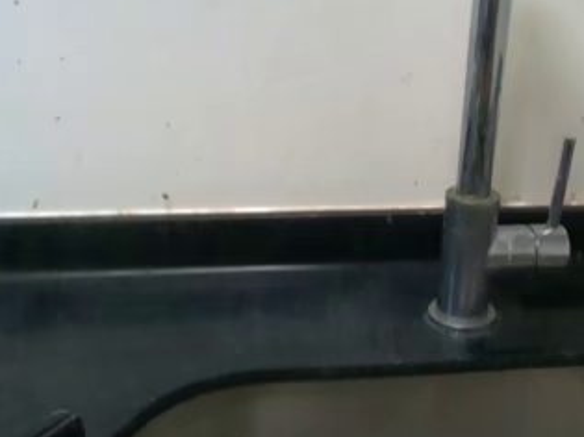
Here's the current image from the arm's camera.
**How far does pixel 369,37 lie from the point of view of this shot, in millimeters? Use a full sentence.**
From the viewpoint of this photo, pixel 369,37 is 448 millimeters away.

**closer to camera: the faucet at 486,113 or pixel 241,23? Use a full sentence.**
For the faucet at 486,113 versus pixel 241,23, closer to the camera is the faucet at 486,113.

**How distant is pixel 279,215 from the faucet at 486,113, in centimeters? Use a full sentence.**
The estimated distance from pixel 279,215 to the faucet at 486,113 is 18.8 centimeters.

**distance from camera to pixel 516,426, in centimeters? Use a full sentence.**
From the lens, pixel 516,426 is about 38.9 centimeters away.

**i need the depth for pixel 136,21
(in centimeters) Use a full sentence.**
The camera is separated from pixel 136,21 by 44.8 centimeters.

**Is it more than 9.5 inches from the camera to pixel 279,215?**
Yes

